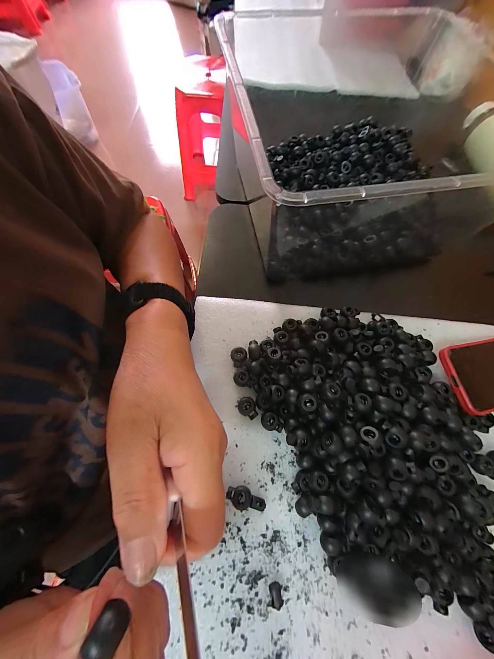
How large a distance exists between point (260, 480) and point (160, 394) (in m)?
0.15

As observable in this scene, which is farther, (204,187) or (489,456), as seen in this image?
(204,187)

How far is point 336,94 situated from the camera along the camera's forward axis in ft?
1.49

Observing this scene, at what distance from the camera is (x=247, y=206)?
35.8 cm

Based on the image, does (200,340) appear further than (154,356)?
Yes

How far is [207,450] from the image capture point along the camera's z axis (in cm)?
12.2

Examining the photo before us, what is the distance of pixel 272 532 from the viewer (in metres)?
0.21

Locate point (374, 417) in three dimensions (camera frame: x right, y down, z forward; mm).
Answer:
(114, 79, 211)

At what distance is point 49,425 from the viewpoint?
0.599ft

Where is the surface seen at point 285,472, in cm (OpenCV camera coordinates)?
(3.6, 13.6, 22.4)

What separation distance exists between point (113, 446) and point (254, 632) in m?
0.20

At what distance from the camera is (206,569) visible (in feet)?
0.64

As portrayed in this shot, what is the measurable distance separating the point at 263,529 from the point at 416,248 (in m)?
0.36

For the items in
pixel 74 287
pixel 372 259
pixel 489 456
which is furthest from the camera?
pixel 372 259

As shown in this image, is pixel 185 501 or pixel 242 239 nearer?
pixel 185 501

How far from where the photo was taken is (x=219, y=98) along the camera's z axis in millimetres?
931

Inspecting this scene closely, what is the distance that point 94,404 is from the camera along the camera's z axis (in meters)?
0.18

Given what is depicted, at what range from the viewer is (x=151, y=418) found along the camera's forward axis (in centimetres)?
12.3

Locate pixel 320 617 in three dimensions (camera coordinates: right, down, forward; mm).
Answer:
(58, 230, 188)

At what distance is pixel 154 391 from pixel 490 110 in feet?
2.06

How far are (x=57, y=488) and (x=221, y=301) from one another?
9.32 inches

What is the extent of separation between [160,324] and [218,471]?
0.10 metres

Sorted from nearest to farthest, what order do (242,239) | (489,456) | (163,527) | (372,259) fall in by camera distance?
1. (163,527)
2. (489,456)
3. (372,259)
4. (242,239)
